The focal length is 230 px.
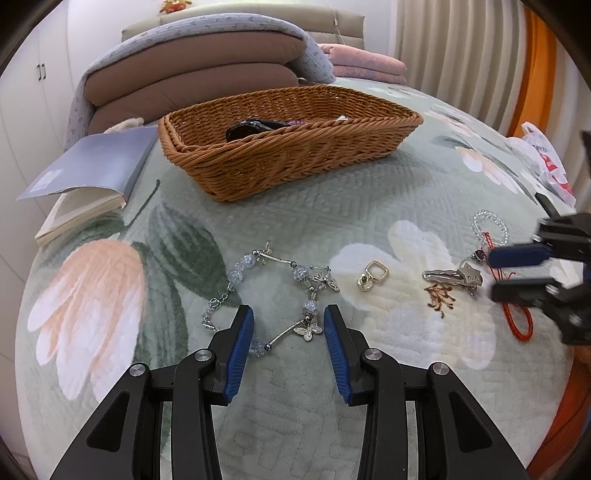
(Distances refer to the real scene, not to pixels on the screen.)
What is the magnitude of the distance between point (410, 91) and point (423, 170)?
3.778 ft

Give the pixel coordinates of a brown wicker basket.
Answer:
[292,148]

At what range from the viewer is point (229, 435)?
0.270 feet

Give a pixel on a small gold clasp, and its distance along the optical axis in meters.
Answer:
(373, 274), 0.144 meters

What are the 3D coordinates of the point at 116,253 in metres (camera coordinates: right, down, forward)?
(-0.149, 0.000, 0.154)

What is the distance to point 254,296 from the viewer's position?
13.4 cm

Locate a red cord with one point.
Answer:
[517, 321]

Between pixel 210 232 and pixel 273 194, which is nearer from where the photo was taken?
pixel 210 232

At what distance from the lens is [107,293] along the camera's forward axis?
0.426 ft

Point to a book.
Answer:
[88, 177]

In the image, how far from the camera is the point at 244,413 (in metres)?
0.09

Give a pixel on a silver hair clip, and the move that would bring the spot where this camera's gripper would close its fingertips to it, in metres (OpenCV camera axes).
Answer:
[453,278], offset (0.118, -0.016, 0.004)

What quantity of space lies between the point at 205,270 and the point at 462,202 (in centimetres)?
27.2

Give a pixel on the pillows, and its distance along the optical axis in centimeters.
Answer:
(192, 74), 40.5 centimeters

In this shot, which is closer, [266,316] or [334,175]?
[266,316]

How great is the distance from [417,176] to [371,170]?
6.1cm

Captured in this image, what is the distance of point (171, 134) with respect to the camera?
0.15 metres

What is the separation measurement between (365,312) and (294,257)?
0.06 metres

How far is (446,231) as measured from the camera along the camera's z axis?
172 millimetres

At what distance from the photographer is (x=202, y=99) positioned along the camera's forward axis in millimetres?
458

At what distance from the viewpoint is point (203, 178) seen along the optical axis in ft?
0.50

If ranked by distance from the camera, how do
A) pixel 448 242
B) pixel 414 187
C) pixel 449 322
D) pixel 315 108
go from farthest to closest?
pixel 315 108 → pixel 414 187 → pixel 448 242 → pixel 449 322

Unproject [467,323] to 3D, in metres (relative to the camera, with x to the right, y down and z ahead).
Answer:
(0.121, 0.049, 0.117)
